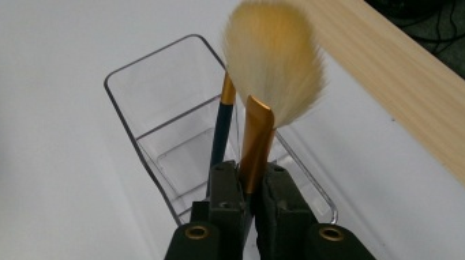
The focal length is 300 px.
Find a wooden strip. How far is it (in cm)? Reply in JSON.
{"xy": [449, 116], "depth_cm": 27.8}
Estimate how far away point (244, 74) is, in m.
0.080
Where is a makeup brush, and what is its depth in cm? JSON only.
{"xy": [270, 48], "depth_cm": 7.5}
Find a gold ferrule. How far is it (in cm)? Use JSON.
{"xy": [259, 119], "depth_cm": 7.9}
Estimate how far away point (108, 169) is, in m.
0.257
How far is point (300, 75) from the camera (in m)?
0.075
